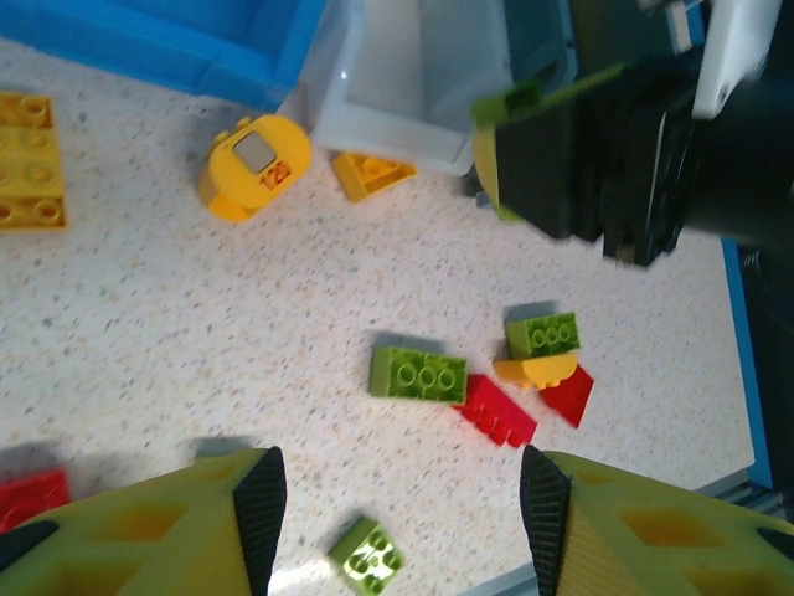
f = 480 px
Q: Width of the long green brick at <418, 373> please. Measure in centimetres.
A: 3.2 centimeters
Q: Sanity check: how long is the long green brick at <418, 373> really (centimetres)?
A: Approximately 6.9 centimeters.
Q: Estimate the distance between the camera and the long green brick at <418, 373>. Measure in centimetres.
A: Around 31.0 centimeters.
